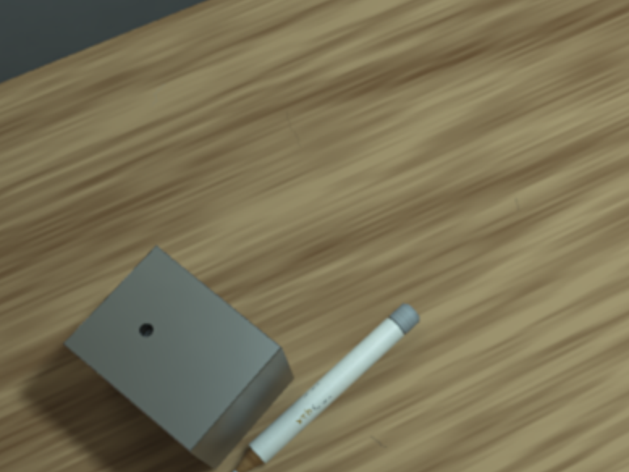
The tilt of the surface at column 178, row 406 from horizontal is 0 degrees.
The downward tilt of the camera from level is 70 degrees.
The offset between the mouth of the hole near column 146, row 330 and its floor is 1 centimetre.
